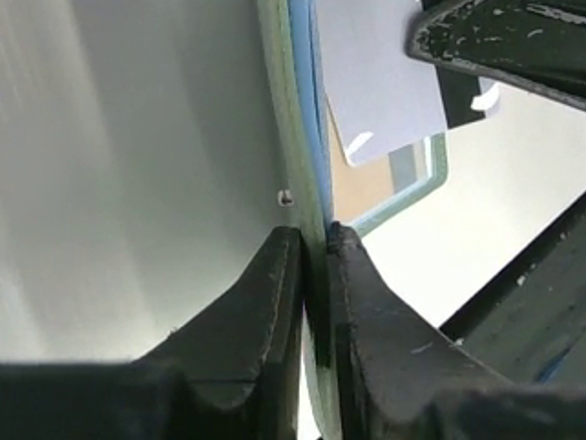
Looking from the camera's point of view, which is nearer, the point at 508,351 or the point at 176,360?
the point at 176,360

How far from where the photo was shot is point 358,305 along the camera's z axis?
0.100 m

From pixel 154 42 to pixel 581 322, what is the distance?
12.03 inches

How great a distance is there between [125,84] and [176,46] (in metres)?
0.017

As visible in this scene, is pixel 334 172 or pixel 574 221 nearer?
pixel 334 172

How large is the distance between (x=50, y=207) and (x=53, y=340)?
0.031 meters

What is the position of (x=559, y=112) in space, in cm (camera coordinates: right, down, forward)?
(13.0, -5.2, 34.0)

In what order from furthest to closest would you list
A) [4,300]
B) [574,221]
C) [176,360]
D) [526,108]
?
[574,221], [526,108], [4,300], [176,360]

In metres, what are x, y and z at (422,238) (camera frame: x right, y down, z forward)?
(0.049, 0.007, 0.271)

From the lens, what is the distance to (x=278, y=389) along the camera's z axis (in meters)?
0.077

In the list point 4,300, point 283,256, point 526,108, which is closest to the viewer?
point 283,256

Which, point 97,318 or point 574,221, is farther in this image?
point 574,221

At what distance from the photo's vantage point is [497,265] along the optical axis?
31.8 cm

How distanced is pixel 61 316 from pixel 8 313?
0.013m

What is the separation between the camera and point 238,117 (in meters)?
0.194

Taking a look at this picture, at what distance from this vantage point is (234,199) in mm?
198

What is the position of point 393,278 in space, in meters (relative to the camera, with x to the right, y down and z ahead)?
(0.036, 0.021, 0.261)

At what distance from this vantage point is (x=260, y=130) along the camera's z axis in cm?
20.0

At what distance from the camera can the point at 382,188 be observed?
24.1 cm

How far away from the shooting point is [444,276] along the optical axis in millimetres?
287

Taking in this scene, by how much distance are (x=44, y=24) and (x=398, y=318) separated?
0.102m

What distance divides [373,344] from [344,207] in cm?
14.0

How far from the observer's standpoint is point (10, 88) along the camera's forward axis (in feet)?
0.485
